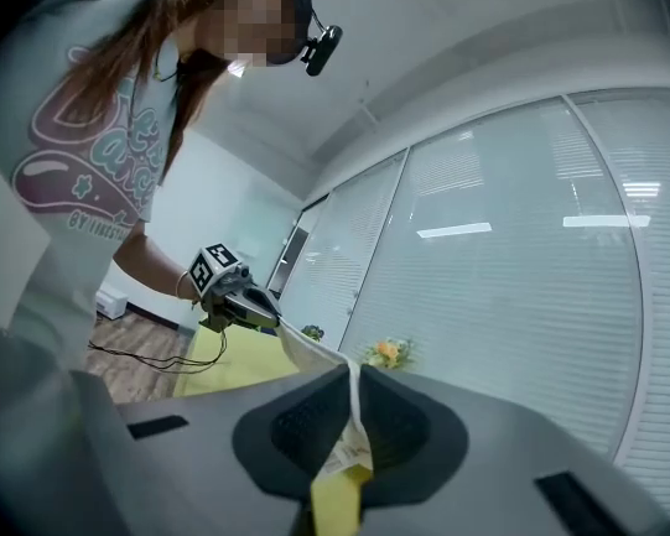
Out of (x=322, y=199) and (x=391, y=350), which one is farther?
(x=322, y=199)

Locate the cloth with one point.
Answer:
(308, 347)

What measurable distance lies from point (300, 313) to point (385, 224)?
34.97 inches

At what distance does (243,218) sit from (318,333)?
227.1cm

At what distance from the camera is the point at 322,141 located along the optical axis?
8.785ft

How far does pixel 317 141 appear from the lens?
8.924ft

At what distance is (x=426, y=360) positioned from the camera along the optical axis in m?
0.543

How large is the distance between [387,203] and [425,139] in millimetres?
602

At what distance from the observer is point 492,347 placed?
0.401 metres

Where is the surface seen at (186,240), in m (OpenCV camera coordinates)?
(-1.914, -0.353, 2.087)

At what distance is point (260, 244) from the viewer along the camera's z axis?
8.466 feet

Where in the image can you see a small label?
(349, 453)

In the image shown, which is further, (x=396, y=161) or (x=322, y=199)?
(x=322, y=199)

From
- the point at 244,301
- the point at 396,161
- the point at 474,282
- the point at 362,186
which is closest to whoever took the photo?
the point at 244,301

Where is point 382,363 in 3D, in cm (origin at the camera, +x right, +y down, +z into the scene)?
(15.9, 33.3, 59.1)

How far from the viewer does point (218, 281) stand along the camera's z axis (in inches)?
12.22

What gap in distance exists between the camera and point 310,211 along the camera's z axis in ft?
8.959

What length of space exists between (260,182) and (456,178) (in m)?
2.630

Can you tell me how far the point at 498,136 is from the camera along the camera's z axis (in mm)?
624
